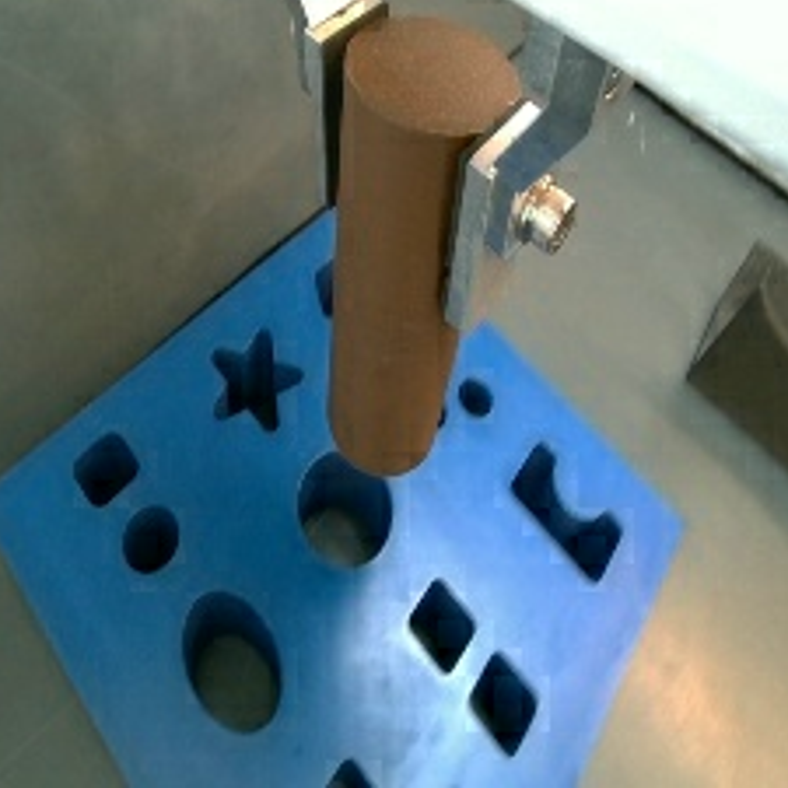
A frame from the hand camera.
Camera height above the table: 0.280 m
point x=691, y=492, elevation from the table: 0.000 m
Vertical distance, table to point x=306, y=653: 0.049 m
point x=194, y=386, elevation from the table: 0.048 m
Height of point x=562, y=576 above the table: 0.050 m
